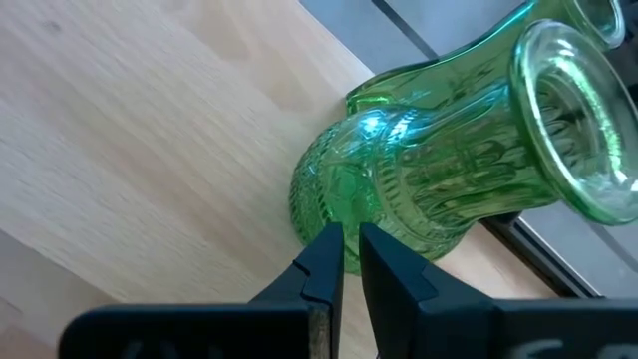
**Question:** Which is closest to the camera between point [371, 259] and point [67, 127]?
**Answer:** Point [371, 259].

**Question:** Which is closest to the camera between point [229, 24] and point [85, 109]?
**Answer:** Point [85, 109].

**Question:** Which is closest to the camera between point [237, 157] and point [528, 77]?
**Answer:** Point [528, 77].

